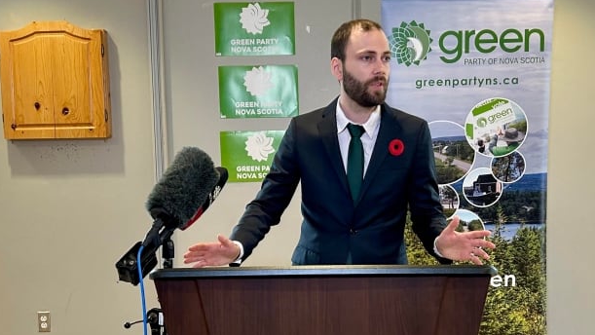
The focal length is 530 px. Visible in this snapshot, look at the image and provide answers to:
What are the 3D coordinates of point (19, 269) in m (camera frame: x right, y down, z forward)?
(-1.66, 0.61, 3.21)

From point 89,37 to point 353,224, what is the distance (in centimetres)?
214

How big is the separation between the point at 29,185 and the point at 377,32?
2.45m

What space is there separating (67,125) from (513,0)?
2.59 m

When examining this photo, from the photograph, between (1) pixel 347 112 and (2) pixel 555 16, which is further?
(2) pixel 555 16

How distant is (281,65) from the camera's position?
10.1 ft

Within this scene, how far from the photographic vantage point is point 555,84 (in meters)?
3.11

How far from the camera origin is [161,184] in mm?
1179

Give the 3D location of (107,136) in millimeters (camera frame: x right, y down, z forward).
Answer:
(-1093, -175, 3090)

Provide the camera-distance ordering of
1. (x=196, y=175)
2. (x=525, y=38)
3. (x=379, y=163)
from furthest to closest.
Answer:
(x=525, y=38)
(x=379, y=163)
(x=196, y=175)

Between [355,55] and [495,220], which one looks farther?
[495,220]

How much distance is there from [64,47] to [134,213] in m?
1.02

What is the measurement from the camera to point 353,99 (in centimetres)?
172

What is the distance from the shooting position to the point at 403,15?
2.90m

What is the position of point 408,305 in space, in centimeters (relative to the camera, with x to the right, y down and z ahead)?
(21, 26, 99)

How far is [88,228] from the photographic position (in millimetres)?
3194

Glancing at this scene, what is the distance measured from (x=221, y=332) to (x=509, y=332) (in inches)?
94.6

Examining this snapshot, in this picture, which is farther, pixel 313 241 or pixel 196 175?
pixel 313 241

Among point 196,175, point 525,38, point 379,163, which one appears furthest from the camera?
point 525,38

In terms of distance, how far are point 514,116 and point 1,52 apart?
9.52 ft

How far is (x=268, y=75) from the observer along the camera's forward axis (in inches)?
121

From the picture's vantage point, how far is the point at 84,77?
10.00 feet

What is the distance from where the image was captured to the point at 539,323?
2.94 metres
